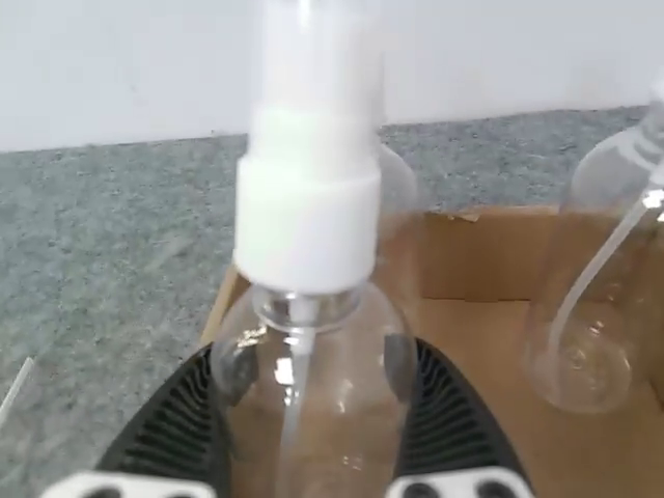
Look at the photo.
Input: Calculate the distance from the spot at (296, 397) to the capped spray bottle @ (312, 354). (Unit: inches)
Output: 0.4 inches.
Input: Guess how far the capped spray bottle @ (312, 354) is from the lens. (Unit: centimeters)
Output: 9.4 centimeters.
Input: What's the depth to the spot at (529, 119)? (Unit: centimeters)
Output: 29.3 centimeters.
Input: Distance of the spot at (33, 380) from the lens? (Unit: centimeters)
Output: 20.7 centimeters.
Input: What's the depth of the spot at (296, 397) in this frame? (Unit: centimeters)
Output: 9.5 centimeters.
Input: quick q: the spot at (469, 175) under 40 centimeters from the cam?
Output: Yes.
